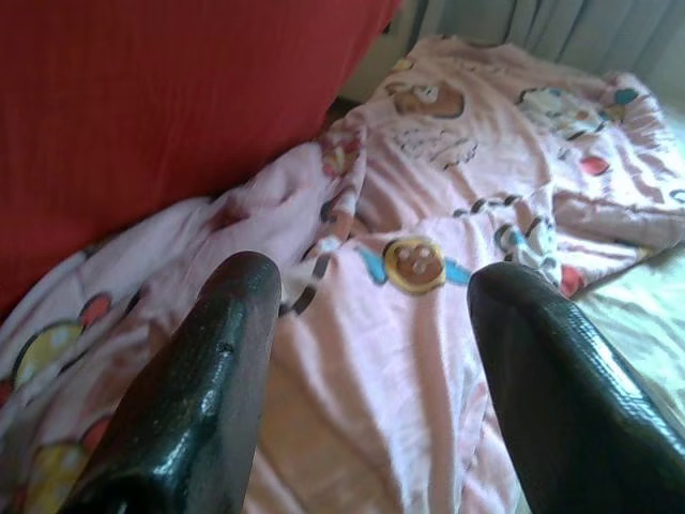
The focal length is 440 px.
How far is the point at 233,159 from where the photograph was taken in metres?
0.500

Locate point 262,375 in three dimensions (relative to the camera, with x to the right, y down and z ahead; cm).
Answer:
(-1.7, 2.5, 8.8)

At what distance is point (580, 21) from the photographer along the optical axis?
122.0 cm

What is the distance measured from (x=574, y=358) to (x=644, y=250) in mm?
726

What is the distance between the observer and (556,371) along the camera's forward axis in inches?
2.55

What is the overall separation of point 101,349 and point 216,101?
23.2 centimetres

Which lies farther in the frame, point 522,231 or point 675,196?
point 675,196

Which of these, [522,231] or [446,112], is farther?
[446,112]

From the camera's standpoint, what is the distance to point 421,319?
1.323 feet

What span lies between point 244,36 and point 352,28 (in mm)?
213

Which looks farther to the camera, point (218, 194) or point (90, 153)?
point (218, 194)

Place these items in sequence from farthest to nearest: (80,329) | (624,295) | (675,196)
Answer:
(675,196)
(624,295)
(80,329)

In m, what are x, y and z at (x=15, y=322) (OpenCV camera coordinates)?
(-0.254, 0.053, 0.330)

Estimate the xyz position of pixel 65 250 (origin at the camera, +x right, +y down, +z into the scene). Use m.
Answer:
(-0.243, -0.004, 0.373)

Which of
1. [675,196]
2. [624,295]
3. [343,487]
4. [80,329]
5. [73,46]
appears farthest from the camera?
[675,196]

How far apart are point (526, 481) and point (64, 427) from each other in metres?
0.348

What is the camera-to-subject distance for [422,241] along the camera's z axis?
47.0 cm

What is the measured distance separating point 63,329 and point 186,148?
188mm

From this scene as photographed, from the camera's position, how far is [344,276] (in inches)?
14.83

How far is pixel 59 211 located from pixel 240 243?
0.487 ft

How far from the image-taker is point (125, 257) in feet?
1.318

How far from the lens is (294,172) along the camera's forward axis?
1.785ft

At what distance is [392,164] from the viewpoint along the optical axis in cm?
67.9
